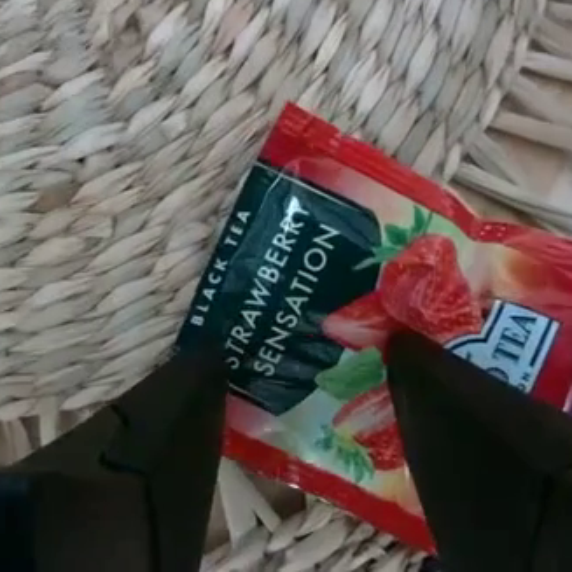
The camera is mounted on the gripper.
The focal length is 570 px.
Find the left/right offset of the packet at (355, 254) relative to the tips of the gripper. Tell me briefly. -> Just about 7 mm to the right.
What's the depth of the packet at (355, 254) in this frame? Answer in a sentence. -> The depth is 103 mm.
